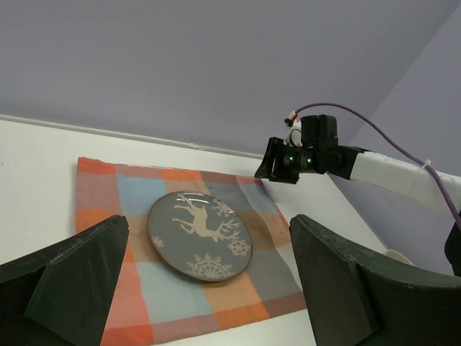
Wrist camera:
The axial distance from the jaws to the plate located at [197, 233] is 0.212 m.
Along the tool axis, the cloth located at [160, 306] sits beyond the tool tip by 0.057 m.
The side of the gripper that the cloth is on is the left.
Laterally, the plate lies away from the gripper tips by 0.038 m left.
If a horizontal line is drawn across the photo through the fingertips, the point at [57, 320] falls below it.
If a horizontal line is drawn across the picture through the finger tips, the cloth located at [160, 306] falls below it.
